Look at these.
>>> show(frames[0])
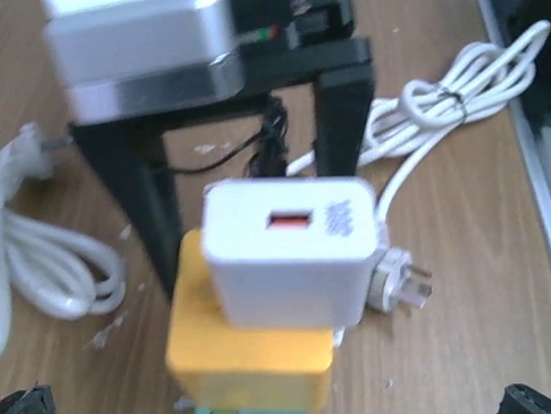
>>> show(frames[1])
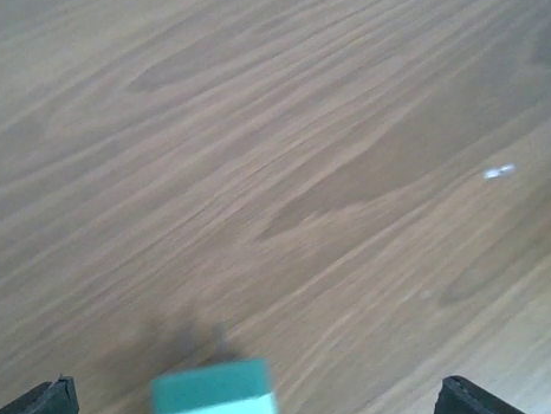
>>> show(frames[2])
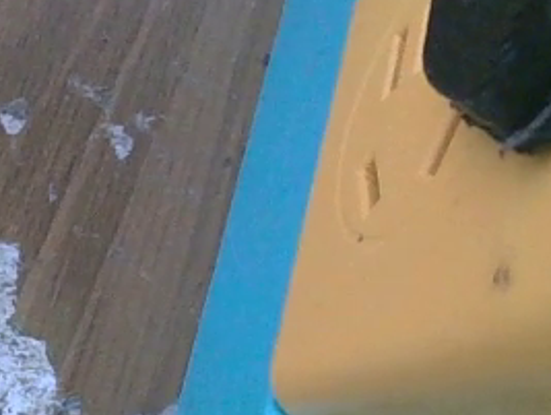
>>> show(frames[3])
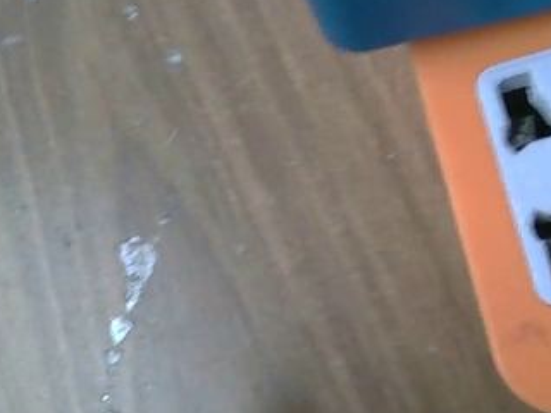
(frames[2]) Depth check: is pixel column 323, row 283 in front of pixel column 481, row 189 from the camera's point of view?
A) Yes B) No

B) No

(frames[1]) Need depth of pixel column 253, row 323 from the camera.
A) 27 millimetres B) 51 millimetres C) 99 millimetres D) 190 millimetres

D) 190 millimetres

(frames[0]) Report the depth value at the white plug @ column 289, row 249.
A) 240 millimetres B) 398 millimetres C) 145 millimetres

C) 145 millimetres

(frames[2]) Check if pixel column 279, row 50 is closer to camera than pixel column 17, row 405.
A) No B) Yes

A) No

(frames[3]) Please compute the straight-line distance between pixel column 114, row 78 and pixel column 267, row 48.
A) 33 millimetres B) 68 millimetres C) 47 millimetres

A) 33 millimetres

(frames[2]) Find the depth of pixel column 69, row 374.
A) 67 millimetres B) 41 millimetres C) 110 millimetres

C) 110 millimetres

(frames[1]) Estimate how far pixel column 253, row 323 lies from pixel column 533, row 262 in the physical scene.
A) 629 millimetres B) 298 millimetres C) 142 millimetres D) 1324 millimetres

C) 142 millimetres

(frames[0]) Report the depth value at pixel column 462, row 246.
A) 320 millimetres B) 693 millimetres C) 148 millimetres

A) 320 millimetres

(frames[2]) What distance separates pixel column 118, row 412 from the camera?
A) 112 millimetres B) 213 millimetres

A) 112 millimetres

